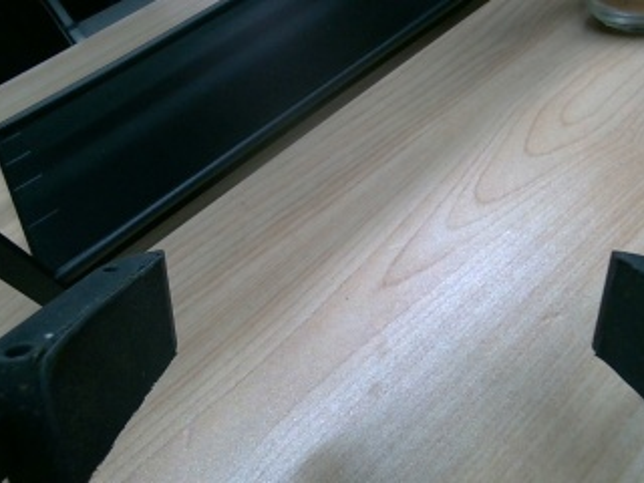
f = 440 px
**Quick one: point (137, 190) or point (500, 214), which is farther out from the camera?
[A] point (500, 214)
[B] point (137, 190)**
[B]

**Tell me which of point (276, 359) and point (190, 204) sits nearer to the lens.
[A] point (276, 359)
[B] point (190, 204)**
[A]

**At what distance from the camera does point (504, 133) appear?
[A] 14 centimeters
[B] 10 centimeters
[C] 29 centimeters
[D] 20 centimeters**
[A]

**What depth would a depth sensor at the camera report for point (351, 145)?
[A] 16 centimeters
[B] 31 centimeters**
[A]

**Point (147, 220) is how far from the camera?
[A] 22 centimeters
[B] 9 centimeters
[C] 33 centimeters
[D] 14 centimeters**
[D]

